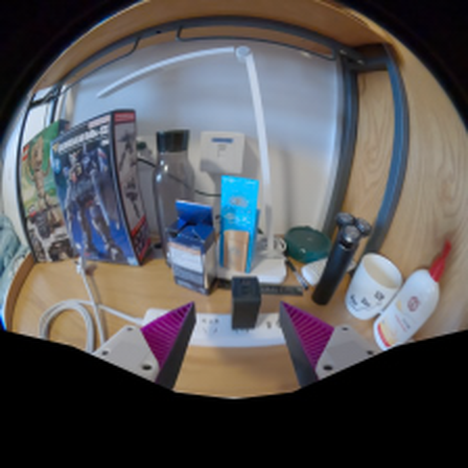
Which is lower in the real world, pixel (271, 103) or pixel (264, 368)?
pixel (264, 368)

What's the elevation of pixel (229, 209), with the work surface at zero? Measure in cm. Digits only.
13.8

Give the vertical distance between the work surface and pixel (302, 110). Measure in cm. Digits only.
32.7

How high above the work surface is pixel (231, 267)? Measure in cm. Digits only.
2.9

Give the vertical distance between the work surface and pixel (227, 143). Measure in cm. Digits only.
22.5

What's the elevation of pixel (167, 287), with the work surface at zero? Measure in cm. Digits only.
0.0

